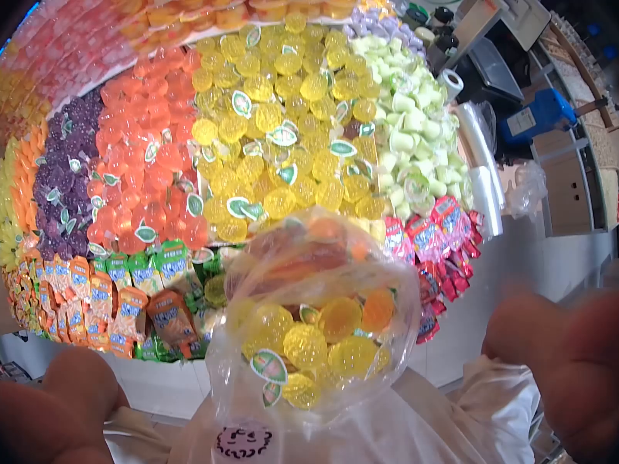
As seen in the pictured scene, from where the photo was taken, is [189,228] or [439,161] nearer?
[189,228]

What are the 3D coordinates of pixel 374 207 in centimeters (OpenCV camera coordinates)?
(10.5, -4.1, 37.6)

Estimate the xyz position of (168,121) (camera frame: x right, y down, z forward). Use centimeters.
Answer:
(-26.8, -21.2, 35.9)

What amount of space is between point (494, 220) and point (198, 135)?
0.75 meters

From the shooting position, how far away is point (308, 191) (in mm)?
367

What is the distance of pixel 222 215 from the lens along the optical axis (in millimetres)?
365

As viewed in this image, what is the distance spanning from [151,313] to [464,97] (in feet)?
3.63

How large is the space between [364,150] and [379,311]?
27.3 centimetres

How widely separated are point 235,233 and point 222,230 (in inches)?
0.95

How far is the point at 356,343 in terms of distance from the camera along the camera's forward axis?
22.0 cm

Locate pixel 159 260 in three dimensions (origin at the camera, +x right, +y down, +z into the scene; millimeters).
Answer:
(-261, 49, 356)

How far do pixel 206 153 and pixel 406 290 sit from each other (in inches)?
14.42

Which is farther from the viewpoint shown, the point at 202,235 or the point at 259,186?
the point at 259,186

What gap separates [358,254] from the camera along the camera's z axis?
29.3 centimetres

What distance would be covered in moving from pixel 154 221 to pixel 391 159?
1.443ft

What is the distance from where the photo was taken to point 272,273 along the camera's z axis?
0.925 ft

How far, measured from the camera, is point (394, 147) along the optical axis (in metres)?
0.39

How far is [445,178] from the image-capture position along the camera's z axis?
16.52 inches

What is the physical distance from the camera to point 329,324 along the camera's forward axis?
0.25 meters

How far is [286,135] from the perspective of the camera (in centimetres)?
36.4
